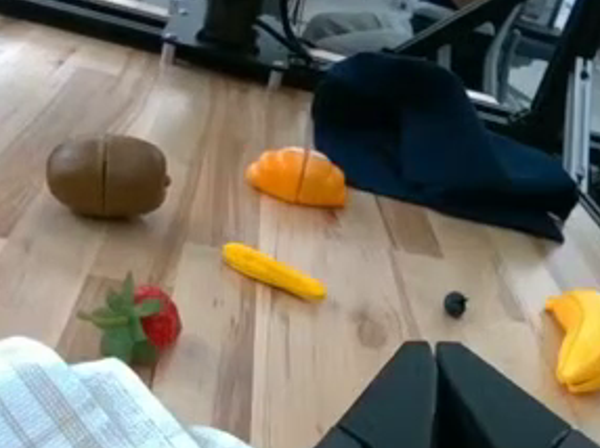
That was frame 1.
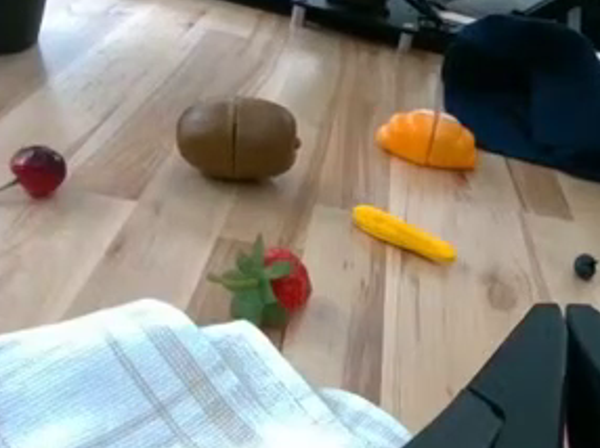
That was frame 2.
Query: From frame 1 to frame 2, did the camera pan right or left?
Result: left
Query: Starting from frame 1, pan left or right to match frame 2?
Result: left
